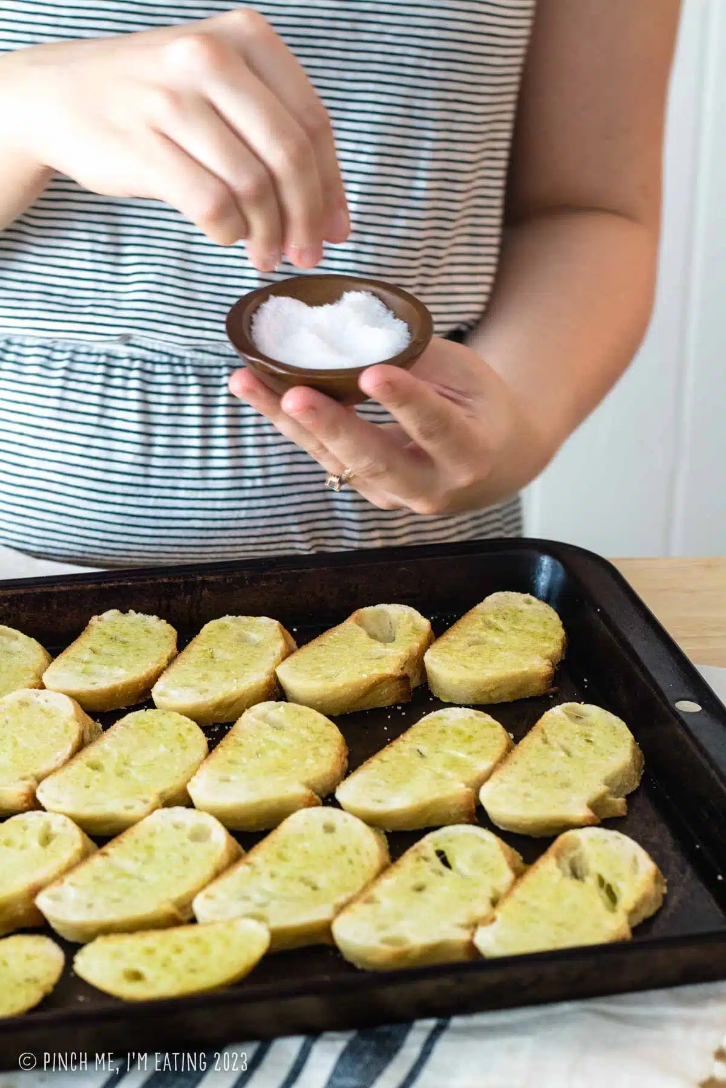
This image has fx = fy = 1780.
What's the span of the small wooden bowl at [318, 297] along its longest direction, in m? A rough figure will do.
About 0.09 m.

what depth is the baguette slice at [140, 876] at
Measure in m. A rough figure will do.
About 0.69 m.

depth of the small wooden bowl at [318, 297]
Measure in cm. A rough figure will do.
About 80 cm.

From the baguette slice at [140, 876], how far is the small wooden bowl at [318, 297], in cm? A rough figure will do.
About 27 cm.

